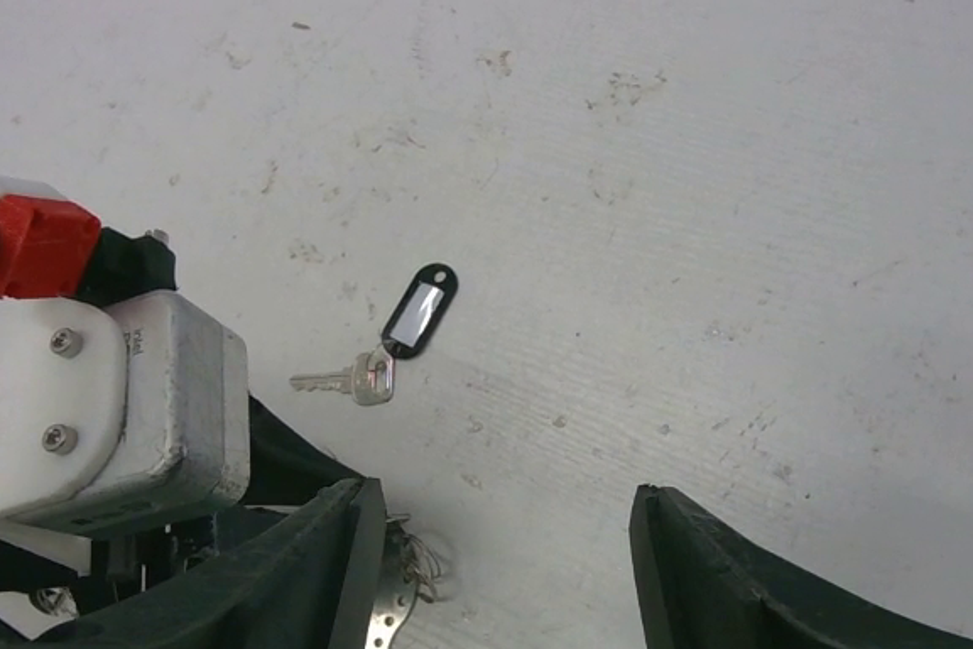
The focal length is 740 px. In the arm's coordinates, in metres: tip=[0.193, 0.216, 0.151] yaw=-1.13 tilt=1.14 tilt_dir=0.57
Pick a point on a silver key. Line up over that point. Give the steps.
Silver key: pixel (367, 379)
Going straight down, the gripper lands at: (611, 543)
Gap right in the picture ≈ -0.110 m
Gap up in the picture ≈ 0.076 m
Picture right, in the arm's axes = (cos(yaw), sin(yaw)) = (cos(-1.13), sin(-1.13)) = (0.427, -0.904)
Picture up, in the arm's axes = (-sin(yaw), cos(yaw)) = (0.904, 0.427)
Move = gap right * picture right + gap up * picture up = -0.110 * (0.427, -0.904) + 0.076 * (0.904, 0.427) = (0.022, 0.132) m
Target = tip + move = (0.193, 0.216) + (0.022, 0.132) = (0.215, 0.348) m
Length of the move = sqrt(0.022^2 + 0.132^2) = 0.134 m
Lined up already (within 0.02 m)? 0.134 >= 0.02, so no
